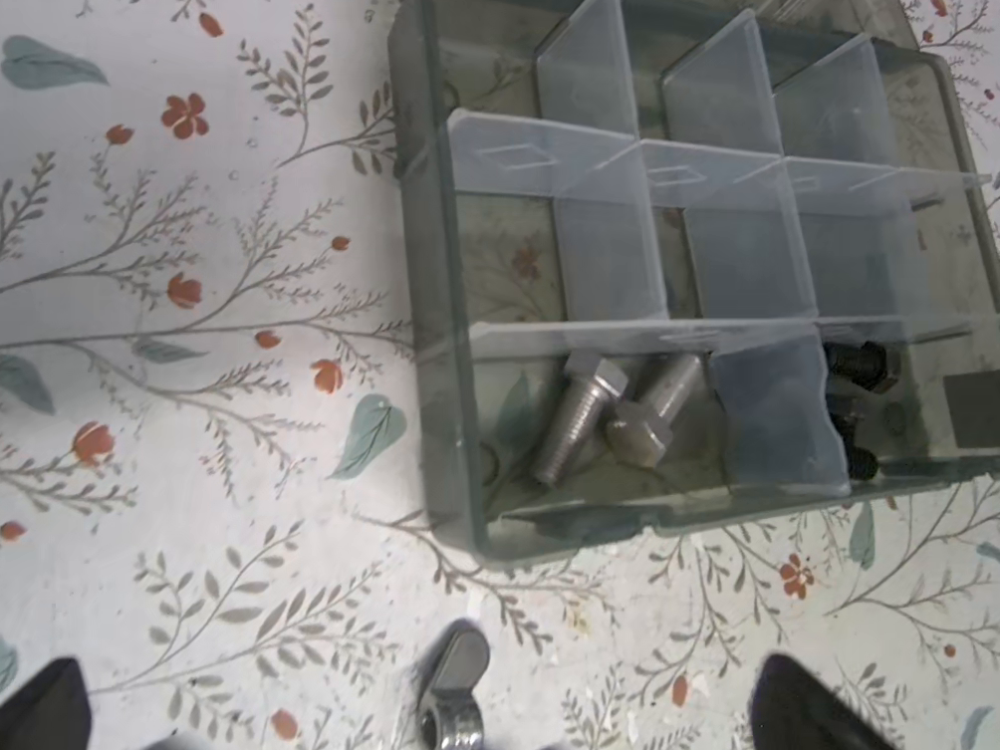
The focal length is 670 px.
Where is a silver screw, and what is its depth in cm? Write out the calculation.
Pixel: (601, 380)
Edges: (530, 473), (606, 359)
Span in the image = √((606 - 530)² + (473 - 359)²) = 137 px
Real span ≈ 4.9 cm
Distance = focal length · real span / span in the image = 670 · 4.9 / 137 = 24.0 cm
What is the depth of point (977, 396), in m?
0.333
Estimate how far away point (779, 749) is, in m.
0.087
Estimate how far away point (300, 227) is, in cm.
24.8
